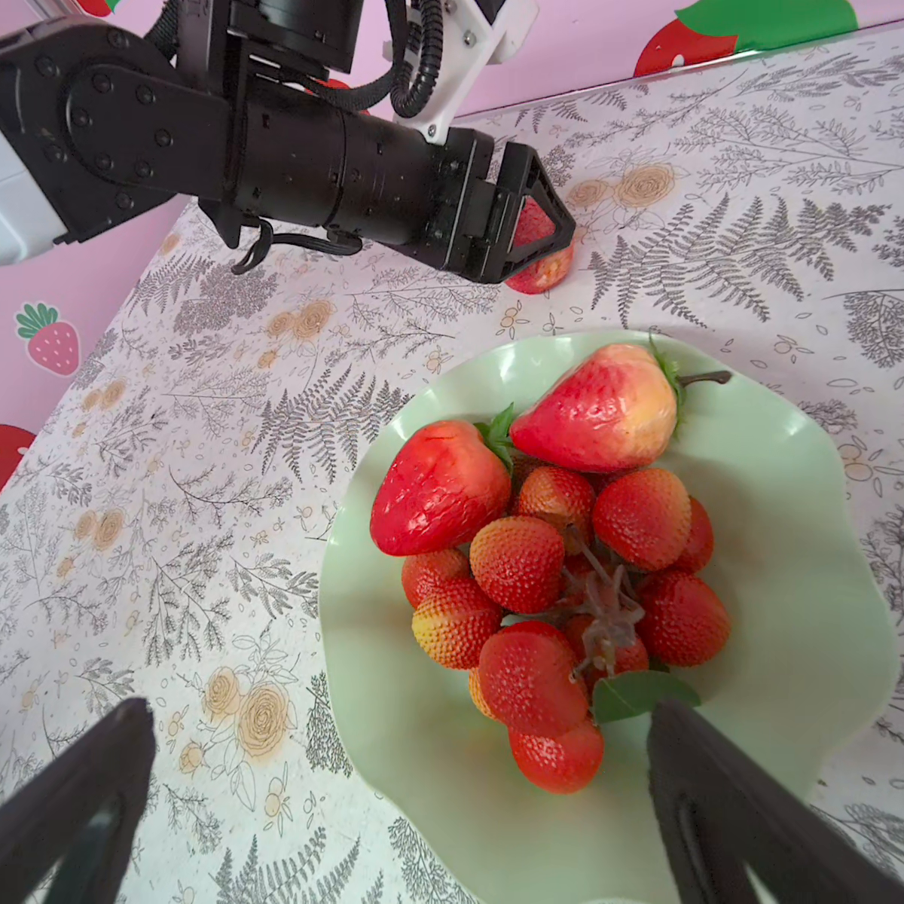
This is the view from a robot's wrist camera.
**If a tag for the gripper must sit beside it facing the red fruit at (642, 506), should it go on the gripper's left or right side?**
right

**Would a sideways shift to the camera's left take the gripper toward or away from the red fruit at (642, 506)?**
away from

